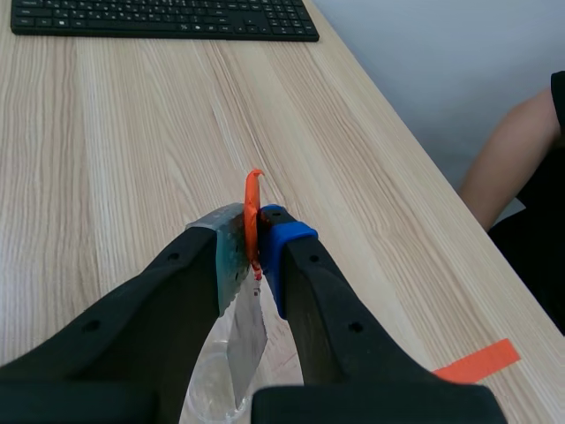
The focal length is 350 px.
More than 70 cm between the camera and the surface at (363, 250)? True or false?
Answer:
False.
Say which is nearer to the lens: the surface at (550, 295) or the surface at (331, 318).
Answer:
Measured from the camera, the closer of the surface at (550, 295) and the surface at (331, 318) is the surface at (331, 318).
Estimate the distance from the camera to the surface at (155, 170). Use cm. A rough figure will do.
Answer:
The camera sees the surface at (155, 170) at a depth of 35 cm.
